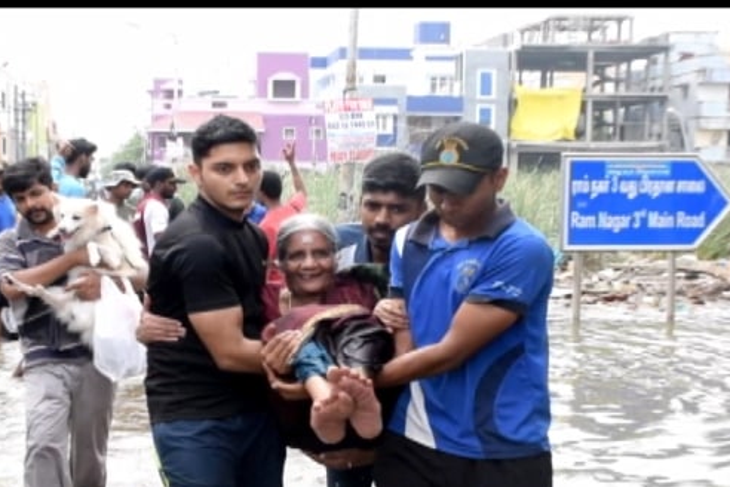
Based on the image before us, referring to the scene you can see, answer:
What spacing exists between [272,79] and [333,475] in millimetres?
54835

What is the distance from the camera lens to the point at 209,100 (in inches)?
2084

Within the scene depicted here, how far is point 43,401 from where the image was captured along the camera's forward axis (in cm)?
460

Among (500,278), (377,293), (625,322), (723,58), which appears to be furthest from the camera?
(723,58)

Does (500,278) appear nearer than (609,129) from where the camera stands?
Yes

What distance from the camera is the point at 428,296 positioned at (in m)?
3.13

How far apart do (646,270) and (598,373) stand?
7799 mm

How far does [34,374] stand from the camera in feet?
15.3

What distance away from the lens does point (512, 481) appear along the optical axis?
3006mm

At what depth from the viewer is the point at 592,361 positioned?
957cm

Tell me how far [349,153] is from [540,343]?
10564mm

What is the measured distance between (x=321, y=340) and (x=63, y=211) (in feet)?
7.06

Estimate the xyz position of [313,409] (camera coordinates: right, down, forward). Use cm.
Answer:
(-15, 47, 292)

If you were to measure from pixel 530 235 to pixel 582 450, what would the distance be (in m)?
3.80

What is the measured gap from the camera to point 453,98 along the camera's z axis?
5059 centimetres

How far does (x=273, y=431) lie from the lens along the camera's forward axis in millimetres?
3425

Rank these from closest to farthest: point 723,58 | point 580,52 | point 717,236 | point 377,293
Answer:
1. point 377,293
2. point 717,236
3. point 580,52
4. point 723,58

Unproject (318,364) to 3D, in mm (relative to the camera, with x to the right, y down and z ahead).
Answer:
(-137, 354, 2992)

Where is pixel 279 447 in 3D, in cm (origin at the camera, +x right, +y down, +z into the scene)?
(-29, 69, 344)

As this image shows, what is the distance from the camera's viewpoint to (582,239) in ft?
35.9

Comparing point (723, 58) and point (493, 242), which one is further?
point (723, 58)

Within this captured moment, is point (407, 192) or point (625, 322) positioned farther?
point (625, 322)

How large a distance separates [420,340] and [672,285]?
9437mm
